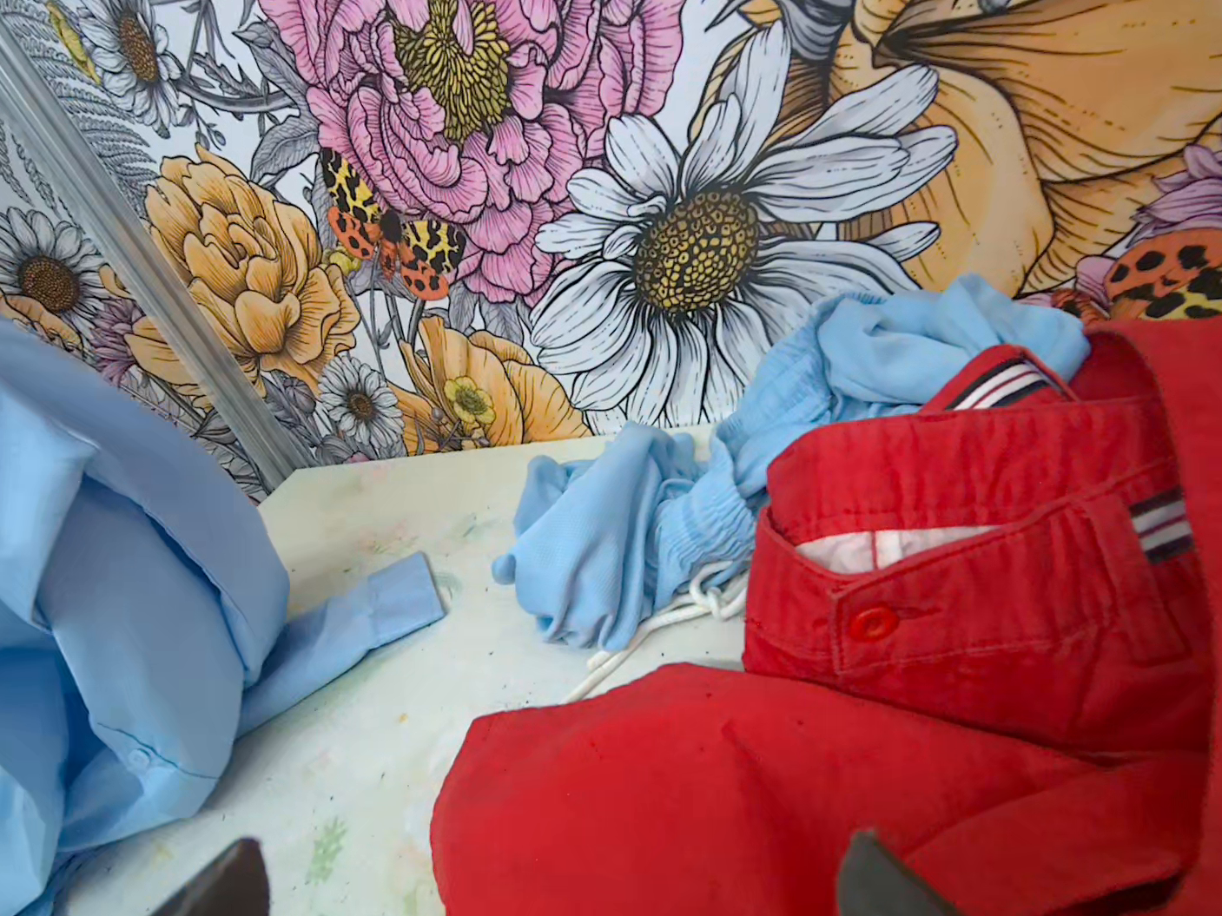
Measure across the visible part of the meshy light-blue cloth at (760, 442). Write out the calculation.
Physical span ≈ 32.6 cm
Edge pixels: (516, 590), (1004, 296)
Span in pixels = sqrt((1004 - 516)^2 + (590 - 296)^2) = 570 px
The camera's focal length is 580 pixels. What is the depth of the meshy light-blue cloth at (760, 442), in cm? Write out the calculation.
Depth = focal length * physical span / span in pixels = 580 * 32.6 / 570 = 33.2 cm
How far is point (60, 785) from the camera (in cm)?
34.7
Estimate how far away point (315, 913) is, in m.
0.310
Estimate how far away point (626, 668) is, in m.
0.353
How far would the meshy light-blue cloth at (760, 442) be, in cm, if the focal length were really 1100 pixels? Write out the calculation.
Depth = focal length * physical span / span in pixels = 1100 * 32.6 / 570 = 62.9 cm
